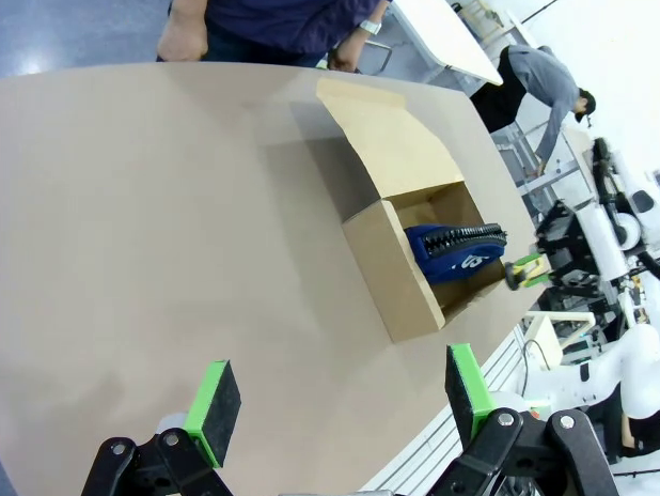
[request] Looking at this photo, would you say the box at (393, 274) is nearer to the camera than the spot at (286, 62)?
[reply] Yes.
